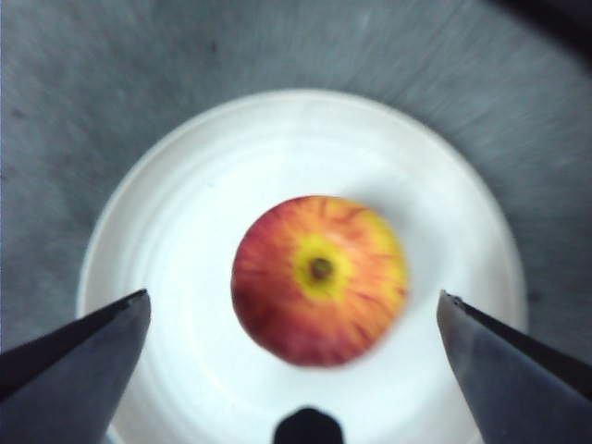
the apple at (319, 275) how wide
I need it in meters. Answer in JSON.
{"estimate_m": 0.063}
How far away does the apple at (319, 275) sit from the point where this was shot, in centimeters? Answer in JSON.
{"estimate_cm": 14.3}
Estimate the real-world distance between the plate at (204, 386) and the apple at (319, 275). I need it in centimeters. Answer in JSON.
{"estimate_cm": 10.4}
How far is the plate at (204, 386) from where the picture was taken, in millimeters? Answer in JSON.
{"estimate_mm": 206}
